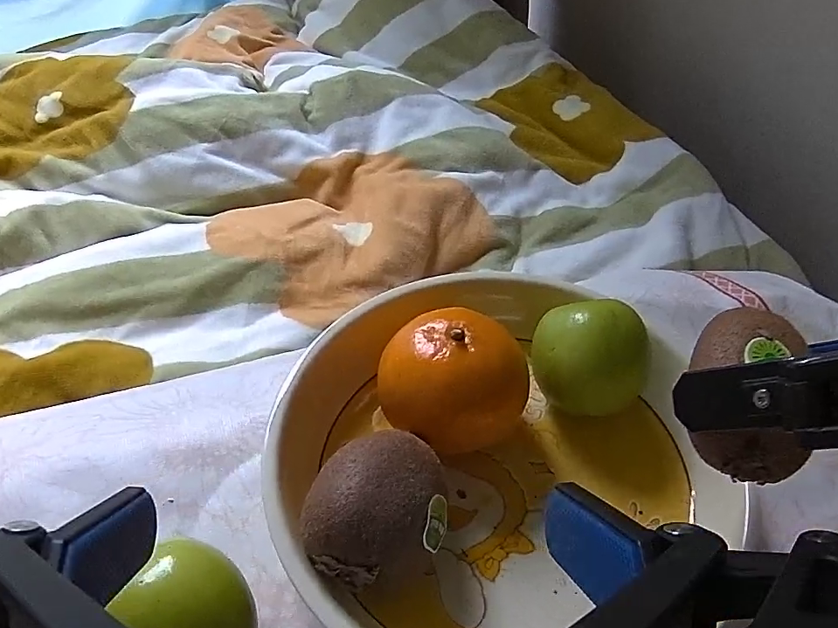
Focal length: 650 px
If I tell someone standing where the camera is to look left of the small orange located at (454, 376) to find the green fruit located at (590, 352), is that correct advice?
no
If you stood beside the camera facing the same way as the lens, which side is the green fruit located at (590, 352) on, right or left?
right
